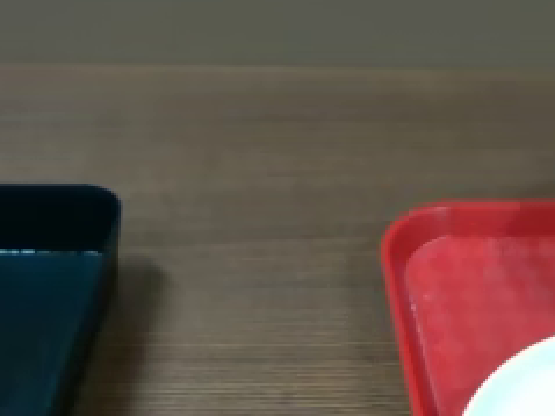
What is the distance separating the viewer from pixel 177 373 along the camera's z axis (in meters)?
0.339

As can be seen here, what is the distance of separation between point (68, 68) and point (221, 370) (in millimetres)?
354

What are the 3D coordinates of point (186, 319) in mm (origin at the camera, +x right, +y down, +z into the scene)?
(-41, 52, 367)

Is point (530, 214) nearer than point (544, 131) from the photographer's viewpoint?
Yes

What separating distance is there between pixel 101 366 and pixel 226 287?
7.2 cm

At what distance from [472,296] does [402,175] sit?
0.400ft

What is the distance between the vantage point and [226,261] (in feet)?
1.326

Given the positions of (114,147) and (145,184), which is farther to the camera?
(114,147)

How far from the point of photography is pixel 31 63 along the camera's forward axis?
2.032 feet

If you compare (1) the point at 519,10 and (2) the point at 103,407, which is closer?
(2) the point at 103,407

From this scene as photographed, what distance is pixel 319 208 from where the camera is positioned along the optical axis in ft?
1.449

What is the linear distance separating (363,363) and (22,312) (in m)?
0.159

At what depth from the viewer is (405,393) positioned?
32.3cm

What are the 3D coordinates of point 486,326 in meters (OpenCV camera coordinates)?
(0.099, 0.056, 0.352)

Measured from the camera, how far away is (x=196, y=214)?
440 millimetres

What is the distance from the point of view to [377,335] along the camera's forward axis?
35.4cm

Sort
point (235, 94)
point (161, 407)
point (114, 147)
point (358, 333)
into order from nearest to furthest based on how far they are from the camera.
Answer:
point (161, 407)
point (358, 333)
point (114, 147)
point (235, 94)

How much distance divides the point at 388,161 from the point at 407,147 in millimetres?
23

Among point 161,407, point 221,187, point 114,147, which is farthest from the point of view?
point 114,147

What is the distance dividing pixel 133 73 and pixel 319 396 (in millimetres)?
361

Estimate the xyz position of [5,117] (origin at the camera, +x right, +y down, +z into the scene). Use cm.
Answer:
(-18.5, -6.3, 54.2)

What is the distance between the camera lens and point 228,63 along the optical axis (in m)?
0.618

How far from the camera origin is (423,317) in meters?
0.360
